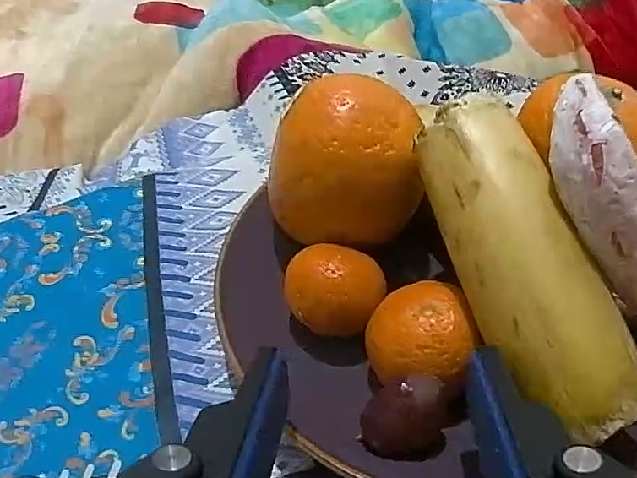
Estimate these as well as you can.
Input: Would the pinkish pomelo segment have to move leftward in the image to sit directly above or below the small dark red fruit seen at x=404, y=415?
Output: yes
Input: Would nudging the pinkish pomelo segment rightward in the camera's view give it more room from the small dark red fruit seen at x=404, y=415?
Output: yes
